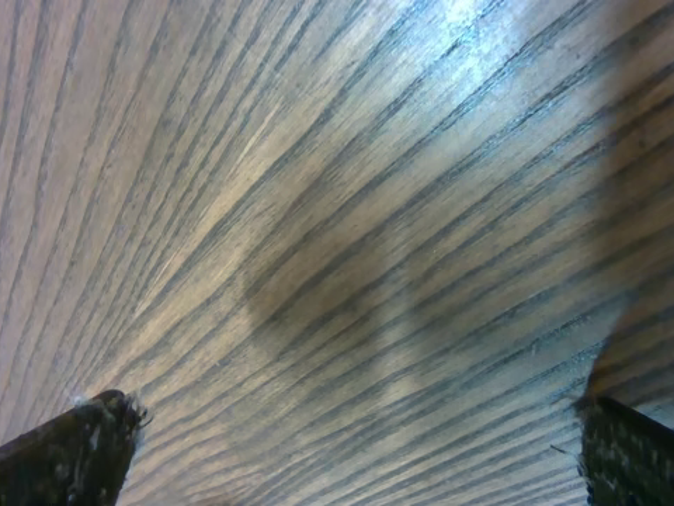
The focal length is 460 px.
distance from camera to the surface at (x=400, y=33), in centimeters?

~8.3 centimeters.

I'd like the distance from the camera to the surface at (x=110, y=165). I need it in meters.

~0.131 meters.

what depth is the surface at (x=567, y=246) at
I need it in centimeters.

~8.6 centimeters.

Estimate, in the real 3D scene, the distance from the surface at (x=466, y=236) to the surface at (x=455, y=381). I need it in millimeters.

~39 millimeters.

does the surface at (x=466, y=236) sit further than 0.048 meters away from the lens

Yes.

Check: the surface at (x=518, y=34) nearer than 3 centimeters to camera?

No.

